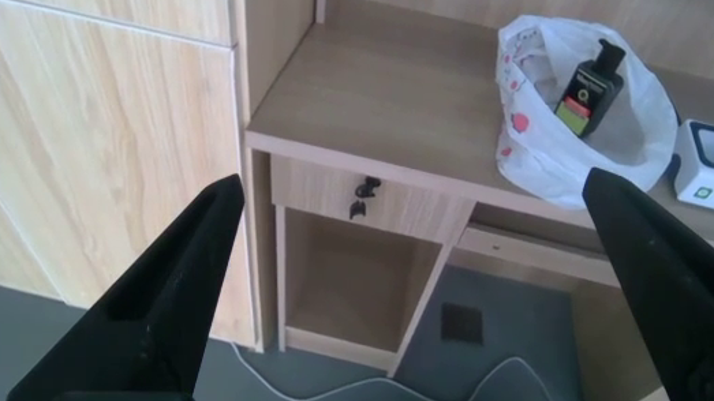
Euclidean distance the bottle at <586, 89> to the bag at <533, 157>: 15.5 cm
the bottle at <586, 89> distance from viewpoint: 56.9 cm
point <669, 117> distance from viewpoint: 53.8 cm
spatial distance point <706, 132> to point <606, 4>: 27.9 cm
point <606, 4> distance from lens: 71.5 cm
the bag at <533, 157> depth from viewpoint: 49.5 cm
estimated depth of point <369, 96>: 59.6 cm
